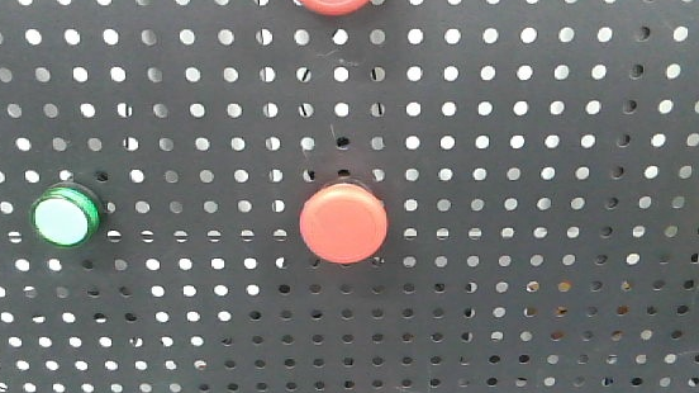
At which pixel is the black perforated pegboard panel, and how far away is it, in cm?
(565, 124), 27.9 cm
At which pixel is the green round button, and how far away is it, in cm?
(60, 216), 28.2 cm
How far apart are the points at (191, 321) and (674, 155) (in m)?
0.250
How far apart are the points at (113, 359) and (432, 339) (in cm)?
17.2
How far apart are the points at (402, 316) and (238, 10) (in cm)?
16.8
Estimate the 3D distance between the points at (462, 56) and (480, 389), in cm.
18.6
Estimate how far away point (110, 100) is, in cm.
27.3
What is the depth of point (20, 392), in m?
0.346
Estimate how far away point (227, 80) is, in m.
0.268
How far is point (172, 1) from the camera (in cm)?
25.5
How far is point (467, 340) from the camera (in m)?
0.332
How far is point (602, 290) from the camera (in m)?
0.321
